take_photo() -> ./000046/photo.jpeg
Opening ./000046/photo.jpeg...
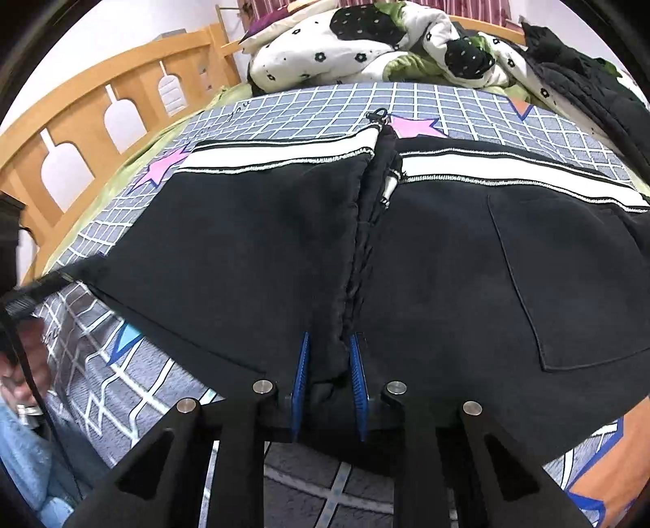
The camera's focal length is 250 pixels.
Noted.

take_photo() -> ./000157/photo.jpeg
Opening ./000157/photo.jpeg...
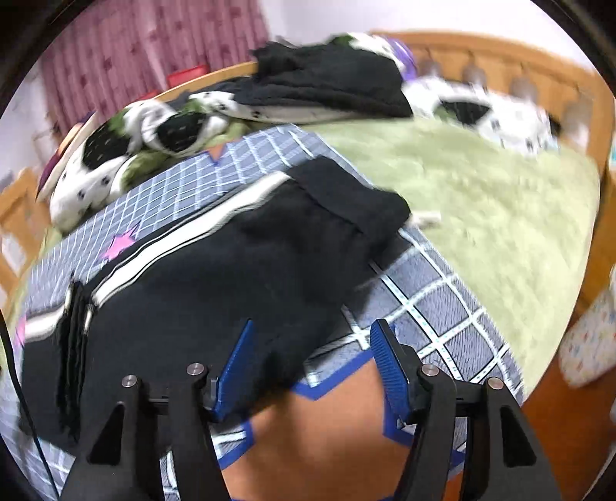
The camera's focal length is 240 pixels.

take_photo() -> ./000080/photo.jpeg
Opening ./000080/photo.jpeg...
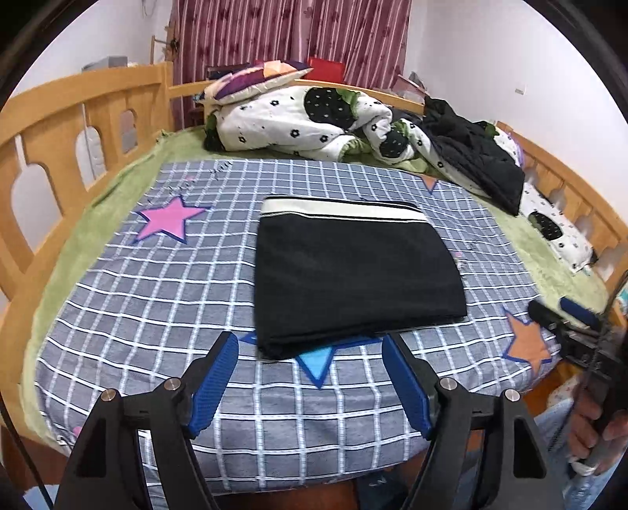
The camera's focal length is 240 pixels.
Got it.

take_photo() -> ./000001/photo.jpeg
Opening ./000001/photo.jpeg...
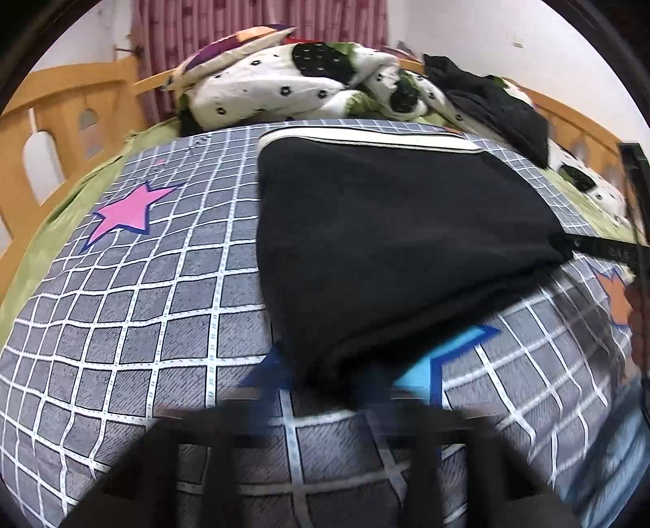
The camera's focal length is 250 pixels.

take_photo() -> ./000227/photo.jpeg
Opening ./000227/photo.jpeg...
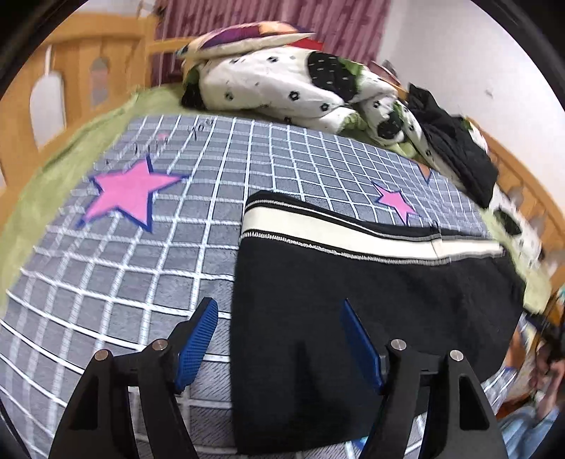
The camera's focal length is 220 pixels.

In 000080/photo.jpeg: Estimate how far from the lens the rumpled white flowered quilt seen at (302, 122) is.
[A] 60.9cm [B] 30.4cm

[A] 60.9cm

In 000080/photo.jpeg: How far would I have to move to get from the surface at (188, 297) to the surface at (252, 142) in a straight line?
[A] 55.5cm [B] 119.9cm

[A] 55.5cm

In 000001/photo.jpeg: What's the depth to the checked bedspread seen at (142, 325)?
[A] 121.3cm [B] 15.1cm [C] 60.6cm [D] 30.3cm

[B] 15.1cm

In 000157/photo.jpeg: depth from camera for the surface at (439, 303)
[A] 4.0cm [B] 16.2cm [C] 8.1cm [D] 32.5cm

[B] 16.2cm

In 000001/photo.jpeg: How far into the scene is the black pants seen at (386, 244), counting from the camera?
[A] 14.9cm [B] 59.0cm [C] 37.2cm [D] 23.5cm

[A] 14.9cm

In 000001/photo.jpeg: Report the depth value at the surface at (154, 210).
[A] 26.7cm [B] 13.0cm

[A] 26.7cm

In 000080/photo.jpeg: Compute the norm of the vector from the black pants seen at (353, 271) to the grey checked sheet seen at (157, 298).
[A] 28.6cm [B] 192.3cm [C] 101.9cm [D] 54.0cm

[A] 28.6cm

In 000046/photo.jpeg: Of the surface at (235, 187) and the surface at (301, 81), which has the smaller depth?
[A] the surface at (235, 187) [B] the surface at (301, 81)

[A] the surface at (235, 187)

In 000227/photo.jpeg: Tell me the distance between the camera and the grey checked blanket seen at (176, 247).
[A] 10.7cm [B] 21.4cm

[B] 21.4cm

